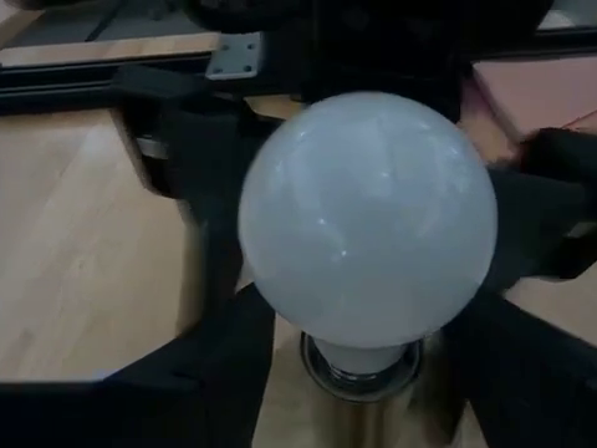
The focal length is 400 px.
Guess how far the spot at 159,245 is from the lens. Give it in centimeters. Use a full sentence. By my estimate, the spot at 159,245 is 27.4 centimeters from the camera.
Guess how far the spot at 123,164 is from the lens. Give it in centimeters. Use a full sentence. By my estimate, the spot at 123,164 is 34.3 centimeters from the camera.
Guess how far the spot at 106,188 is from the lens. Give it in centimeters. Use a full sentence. By my estimate, the spot at 106,188 is 32.4 centimeters from the camera.
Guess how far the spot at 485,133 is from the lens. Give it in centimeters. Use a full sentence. By my estimate, the spot at 485,133 is 31.2 centimeters from the camera.
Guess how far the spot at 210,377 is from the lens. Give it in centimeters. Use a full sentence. By my estimate, the spot at 210,377 is 6.2 centimeters from the camera.
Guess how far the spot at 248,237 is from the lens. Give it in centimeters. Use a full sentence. By my estimate, the spot at 248,237 is 7.9 centimeters from the camera.
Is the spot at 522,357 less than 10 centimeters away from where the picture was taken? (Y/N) Y.
